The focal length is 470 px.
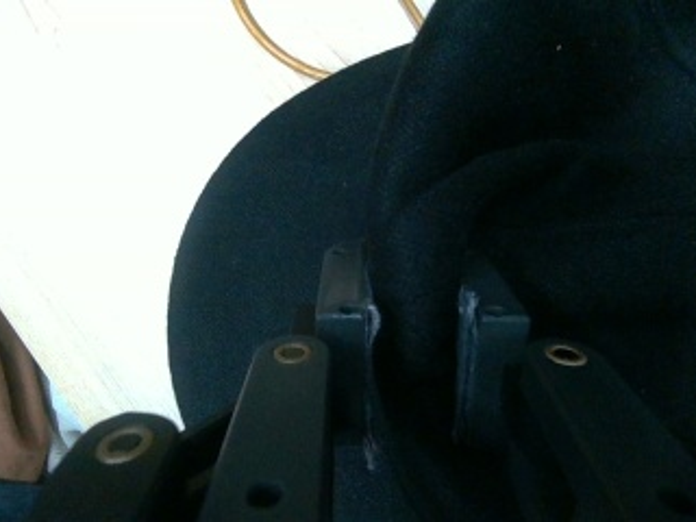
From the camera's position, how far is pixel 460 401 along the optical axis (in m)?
0.084

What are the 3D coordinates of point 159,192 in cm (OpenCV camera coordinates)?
(-10.9, -4.0, 27.5)

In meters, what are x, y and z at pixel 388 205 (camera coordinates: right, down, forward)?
(0.008, -0.011, 0.091)

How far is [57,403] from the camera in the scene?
0.332 meters

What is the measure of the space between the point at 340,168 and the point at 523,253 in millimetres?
68

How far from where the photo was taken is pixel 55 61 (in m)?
0.280

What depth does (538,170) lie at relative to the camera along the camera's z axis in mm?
113

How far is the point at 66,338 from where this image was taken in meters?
0.281

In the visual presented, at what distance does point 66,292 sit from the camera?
28.1 centimetres

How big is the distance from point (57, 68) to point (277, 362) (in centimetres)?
29.3

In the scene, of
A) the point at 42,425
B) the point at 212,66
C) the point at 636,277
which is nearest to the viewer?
the point at 636,277

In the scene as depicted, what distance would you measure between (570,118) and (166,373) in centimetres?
24.5

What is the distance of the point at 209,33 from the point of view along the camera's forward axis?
0.888ft

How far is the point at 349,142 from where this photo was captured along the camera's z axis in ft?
0.537

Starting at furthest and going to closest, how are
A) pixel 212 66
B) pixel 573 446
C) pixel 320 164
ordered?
pixel 212 66, pixel 320 164, pixel 573 446

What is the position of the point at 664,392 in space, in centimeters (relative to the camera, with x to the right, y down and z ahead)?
(8.4, 3.5, 12.3)

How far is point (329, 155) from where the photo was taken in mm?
164

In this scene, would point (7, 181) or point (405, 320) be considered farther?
point (7, 181)

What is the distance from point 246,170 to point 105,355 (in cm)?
17.8

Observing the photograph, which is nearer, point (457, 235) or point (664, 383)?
point (457, 235)

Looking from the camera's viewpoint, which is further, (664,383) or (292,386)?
(664,383)

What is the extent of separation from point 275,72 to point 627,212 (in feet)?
0.671
